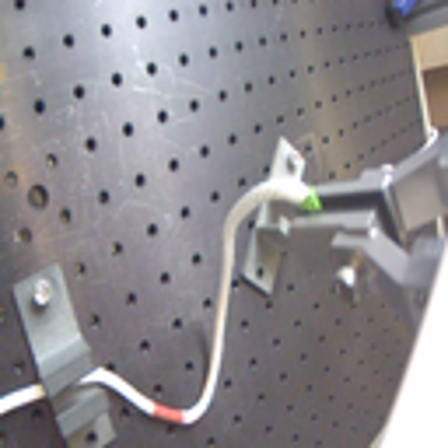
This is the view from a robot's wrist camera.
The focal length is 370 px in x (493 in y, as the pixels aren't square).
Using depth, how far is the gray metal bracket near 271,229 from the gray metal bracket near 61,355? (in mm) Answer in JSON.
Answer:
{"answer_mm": 156}
